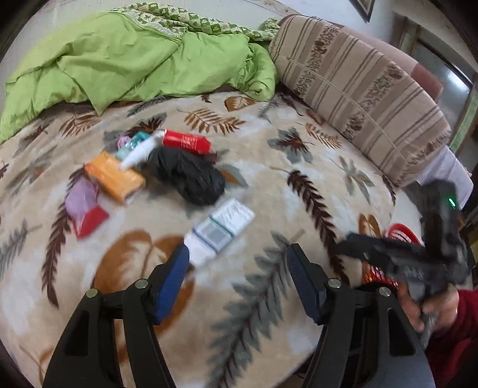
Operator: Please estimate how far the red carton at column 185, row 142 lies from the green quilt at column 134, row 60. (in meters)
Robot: ~0.388 m
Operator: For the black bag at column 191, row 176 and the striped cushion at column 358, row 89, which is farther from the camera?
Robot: The striped cushion
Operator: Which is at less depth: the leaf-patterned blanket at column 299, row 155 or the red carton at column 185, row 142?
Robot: The red carton
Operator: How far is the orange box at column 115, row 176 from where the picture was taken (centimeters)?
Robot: ~21.0 cm
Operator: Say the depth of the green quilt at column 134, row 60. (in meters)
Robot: ~0.335 m
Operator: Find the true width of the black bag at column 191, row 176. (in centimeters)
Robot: ~4.9 cm
